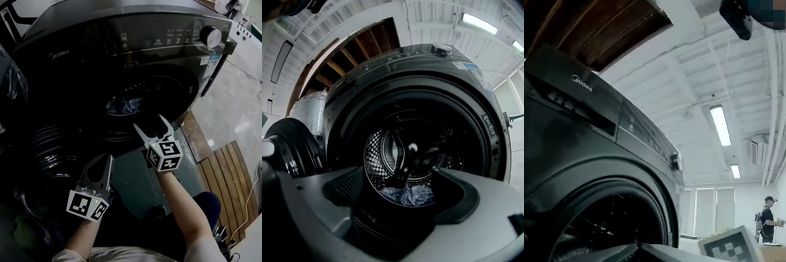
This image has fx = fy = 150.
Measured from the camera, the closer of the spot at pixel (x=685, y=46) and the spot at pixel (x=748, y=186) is the spot at pixel (x=685, y=46).
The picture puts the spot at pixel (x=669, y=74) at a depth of 2.31 meters.
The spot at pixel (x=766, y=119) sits 2.73 meters from the camera.
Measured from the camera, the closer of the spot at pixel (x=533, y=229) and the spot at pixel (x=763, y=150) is the spot at pixel (x=533, y=229).
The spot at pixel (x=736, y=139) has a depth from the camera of 3.43 meters.
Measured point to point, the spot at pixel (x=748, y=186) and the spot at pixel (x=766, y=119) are 3.08 meters apart.
